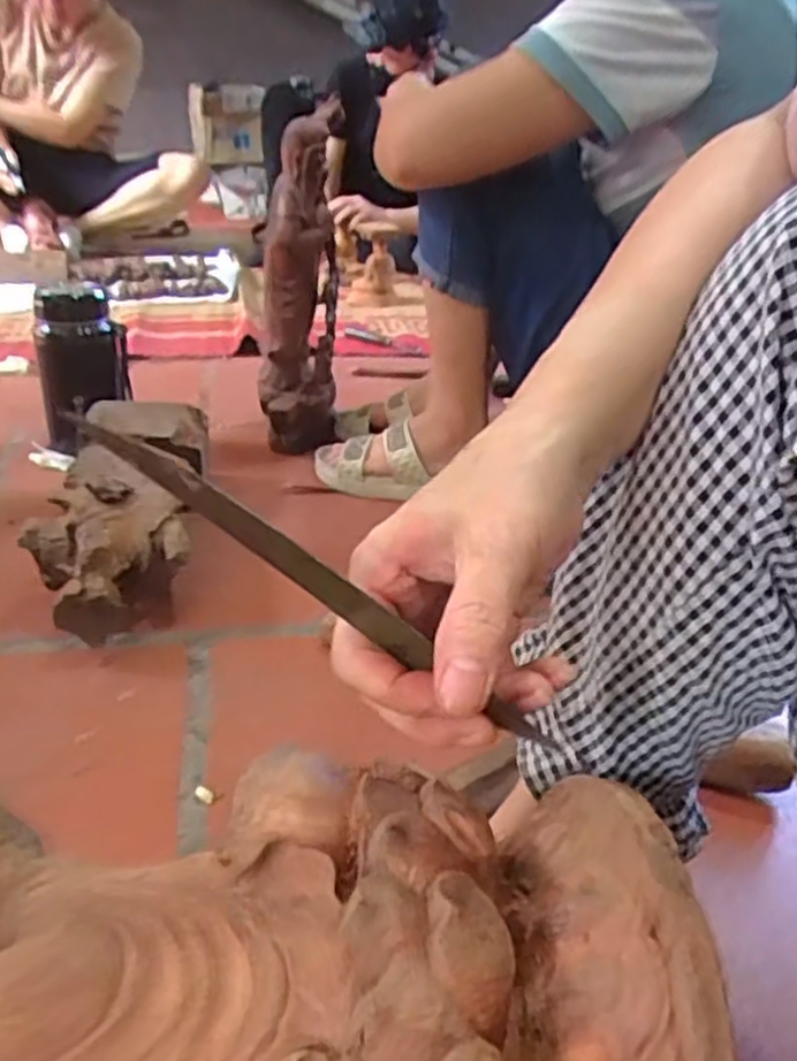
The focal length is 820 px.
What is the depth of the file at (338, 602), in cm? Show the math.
Edges: (81, 415), (544, 746)
Real size ~ 18.6 cm
Apparent size = sqrt((544 - 81)**2 + (746 - 415)**2) = 569 px
Depth = focal length * real size / apparent size = 820 * 18.6 / 569 = 26.8 cm
